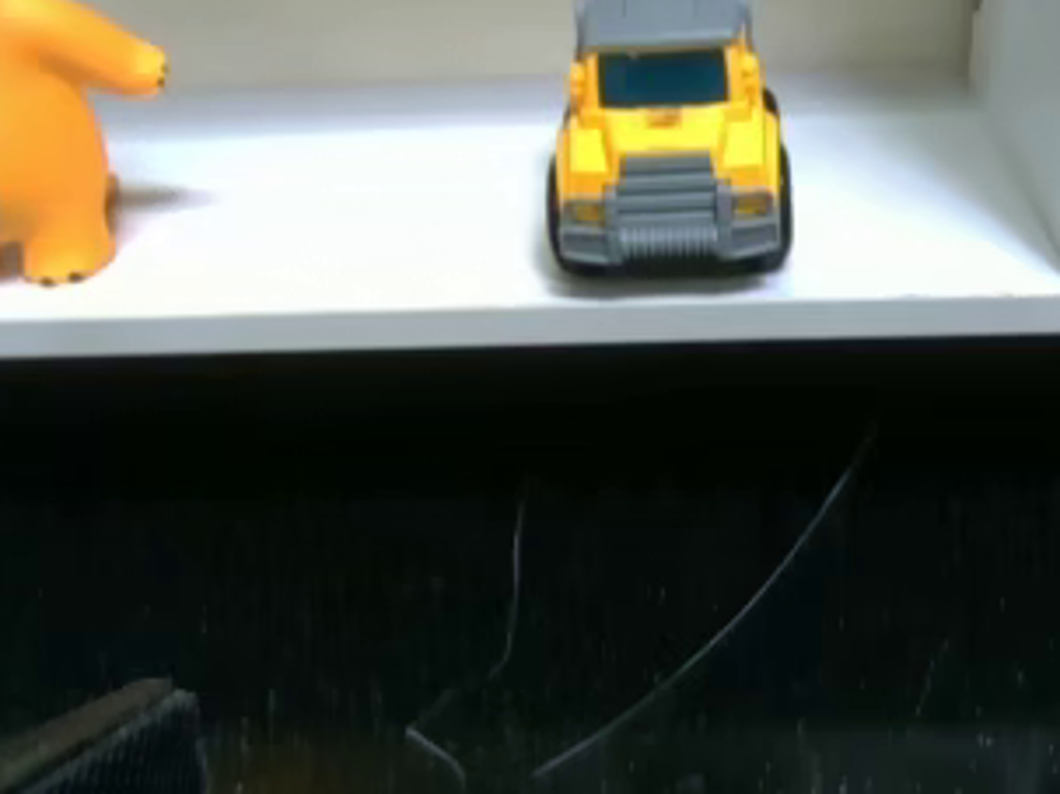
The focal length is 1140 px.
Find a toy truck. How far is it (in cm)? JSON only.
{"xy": [666, 176], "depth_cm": 27.5}
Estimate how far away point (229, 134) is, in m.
0.42
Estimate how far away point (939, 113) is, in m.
0.40
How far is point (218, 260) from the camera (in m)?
0.33
